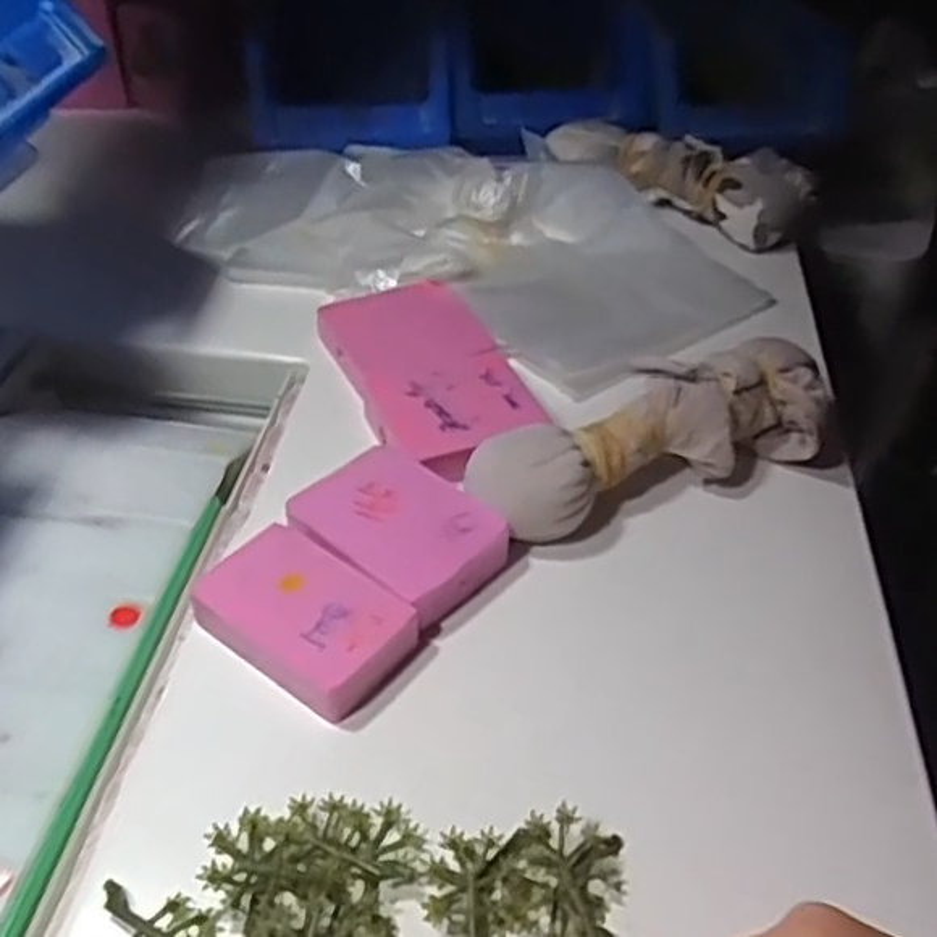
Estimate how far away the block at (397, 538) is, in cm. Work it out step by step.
Edge pixels: (330, 473), (477, 590)
Real size ~ 7.3 cm
Apparent size = sqrt((477 - 330)**2 + (590 - 473)**2) = 188 px
Focal length ~ 990 px
Depth = focal length * real size / apparent size = 990 * 7.3 / 188 = 38.4 cm
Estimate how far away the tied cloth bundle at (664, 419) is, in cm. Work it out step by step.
Edge pixels: (470, 493), (824, 380)
Real size ~ 15.4 cm
Apparent size = sqrt((824 - 470)**2 + (493 - 380)**2) = 372 px
Depth = focal length * real size / apparent size = 990 * 15.4 / 372 = 41.0 cm
